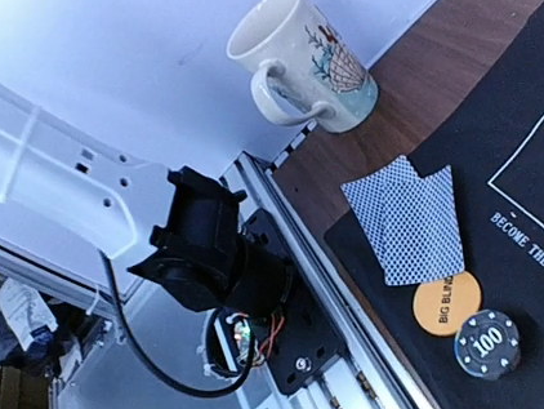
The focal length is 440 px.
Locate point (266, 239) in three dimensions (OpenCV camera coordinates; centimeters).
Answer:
(-0.6, 3.5, 44.4)

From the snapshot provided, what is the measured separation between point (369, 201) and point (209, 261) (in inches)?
5.37

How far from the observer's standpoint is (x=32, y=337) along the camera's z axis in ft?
1.918

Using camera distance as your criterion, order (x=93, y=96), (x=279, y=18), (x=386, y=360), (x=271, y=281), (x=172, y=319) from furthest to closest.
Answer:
1. (x=172, y=319)
2. (x=93, y=96)
3. (x=279, y=18)
4. (x=271, y=281)
5. (x=386, y=360)

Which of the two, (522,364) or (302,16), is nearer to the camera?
(522,364)

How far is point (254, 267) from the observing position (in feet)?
1.154

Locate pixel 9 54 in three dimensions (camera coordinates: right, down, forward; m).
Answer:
(-0.291, -0.164, 0.406)

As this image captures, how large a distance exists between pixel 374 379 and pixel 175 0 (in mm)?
417

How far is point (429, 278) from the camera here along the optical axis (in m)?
0.289

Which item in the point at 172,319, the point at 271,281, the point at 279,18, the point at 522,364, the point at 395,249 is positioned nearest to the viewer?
the point at 522,364

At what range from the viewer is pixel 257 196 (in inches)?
19.74

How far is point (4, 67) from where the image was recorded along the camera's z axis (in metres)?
0.412

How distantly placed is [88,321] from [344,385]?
52.3 cm

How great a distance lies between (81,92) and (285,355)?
357mm

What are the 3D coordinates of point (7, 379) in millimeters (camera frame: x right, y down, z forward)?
(-1721, 1076, 2298)

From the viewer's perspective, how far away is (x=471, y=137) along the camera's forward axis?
32.1cm

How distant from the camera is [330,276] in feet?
1.193

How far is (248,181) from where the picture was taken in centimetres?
52.8

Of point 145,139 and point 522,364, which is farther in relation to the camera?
point 145,139

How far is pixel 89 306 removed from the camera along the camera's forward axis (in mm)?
587

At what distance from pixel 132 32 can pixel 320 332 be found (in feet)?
1.192

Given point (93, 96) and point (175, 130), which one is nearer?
point (93, 96)

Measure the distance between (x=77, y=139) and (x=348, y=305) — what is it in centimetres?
23.4
